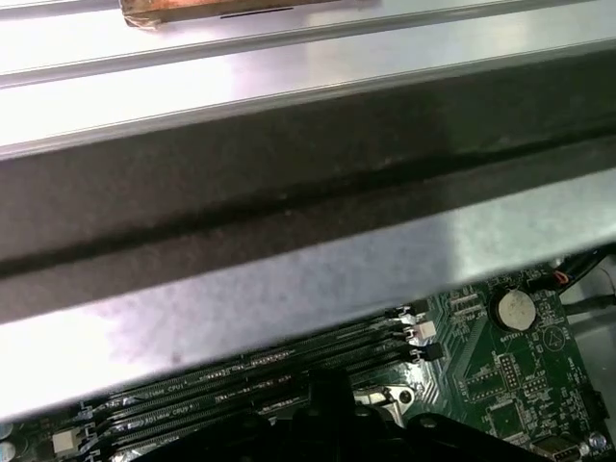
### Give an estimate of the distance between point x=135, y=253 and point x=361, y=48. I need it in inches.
The straight-line distance between point x=135, y=253 and point x=361, y=48 is 9.3 inches.

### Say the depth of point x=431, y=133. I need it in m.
The z-distance from the camera to point x=431, y=133 is 0.033 metres.

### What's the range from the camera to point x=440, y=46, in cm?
Point x=440, y=46 sits 23.8 centimetres from the camera.

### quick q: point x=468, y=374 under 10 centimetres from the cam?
No.

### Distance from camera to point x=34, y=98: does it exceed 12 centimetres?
Yes.

